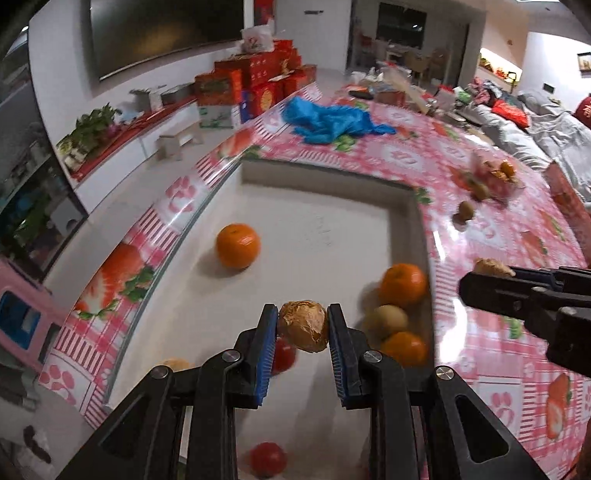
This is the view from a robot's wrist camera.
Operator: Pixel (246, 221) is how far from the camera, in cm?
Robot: approximately 24.6 cm
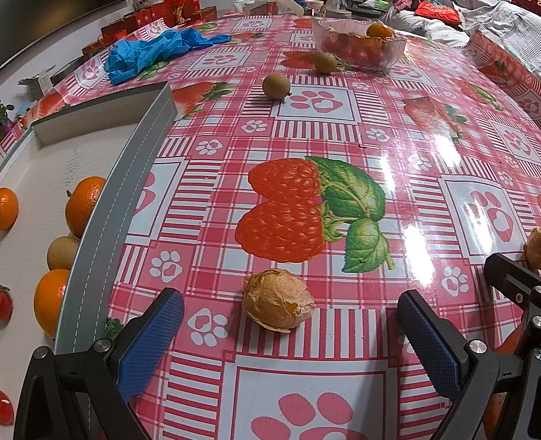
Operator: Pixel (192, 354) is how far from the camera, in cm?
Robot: approximately 10.1 cm
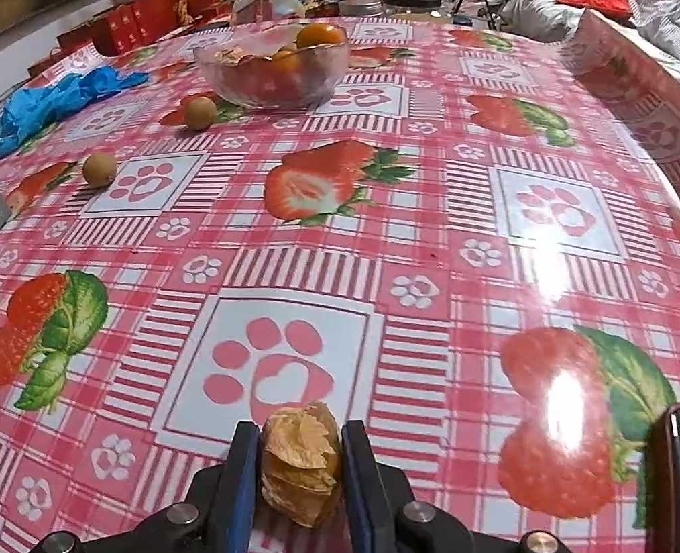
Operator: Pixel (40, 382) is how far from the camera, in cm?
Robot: approximately 14.4 cm
